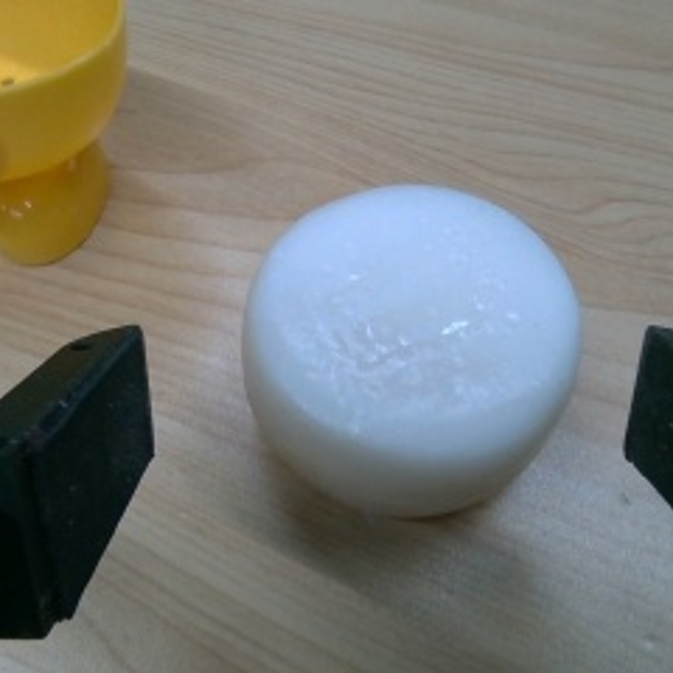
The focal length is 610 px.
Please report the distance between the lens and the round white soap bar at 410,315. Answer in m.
Close to 0.111 m.
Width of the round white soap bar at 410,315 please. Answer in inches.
About 2.4 in across.
